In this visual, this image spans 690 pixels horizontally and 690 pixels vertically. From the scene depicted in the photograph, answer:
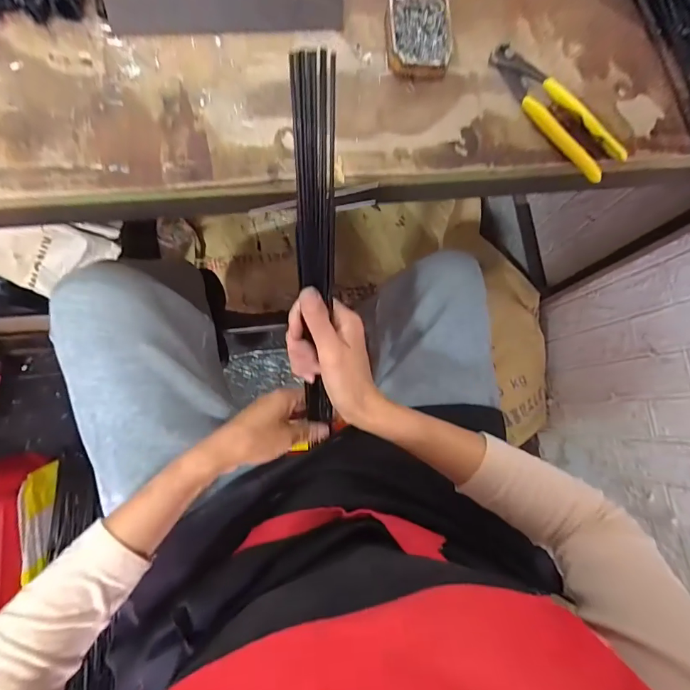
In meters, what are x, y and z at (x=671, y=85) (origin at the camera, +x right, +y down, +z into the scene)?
(0.336, -0.267, 0.412)

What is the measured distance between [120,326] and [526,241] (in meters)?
0.932

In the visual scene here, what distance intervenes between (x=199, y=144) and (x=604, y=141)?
38.3 cm

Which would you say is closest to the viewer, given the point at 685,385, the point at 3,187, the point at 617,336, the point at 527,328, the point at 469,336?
the point at 3,187

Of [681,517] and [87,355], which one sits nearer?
[87,355]

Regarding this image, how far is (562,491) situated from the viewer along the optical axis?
0.359 m

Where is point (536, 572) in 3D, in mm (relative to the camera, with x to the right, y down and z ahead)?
(216, 256, 451)

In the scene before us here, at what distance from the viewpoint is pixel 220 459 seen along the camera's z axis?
35.3 centimetres

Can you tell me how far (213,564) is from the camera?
0.385m

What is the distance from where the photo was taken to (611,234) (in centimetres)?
76.7

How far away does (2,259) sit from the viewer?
71.5 cm

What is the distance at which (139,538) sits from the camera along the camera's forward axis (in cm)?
31.8

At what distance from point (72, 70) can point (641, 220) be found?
0.835 metres

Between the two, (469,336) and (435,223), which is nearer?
(469,336)

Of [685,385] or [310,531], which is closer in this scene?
[310,531]

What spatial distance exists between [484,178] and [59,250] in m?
0.724

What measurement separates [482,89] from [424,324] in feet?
0.859

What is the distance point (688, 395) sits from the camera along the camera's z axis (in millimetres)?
650

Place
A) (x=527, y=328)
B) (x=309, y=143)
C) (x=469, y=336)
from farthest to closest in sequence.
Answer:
(x=527, y=328)
(x=469, y=336)
(x=309, y=143)

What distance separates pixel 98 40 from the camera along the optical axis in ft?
1.204

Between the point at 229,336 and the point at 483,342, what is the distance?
71.3 centimetres

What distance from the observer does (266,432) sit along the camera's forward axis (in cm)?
37.8

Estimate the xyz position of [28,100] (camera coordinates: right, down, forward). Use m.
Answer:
(-0.278, -0.214, 0.351)
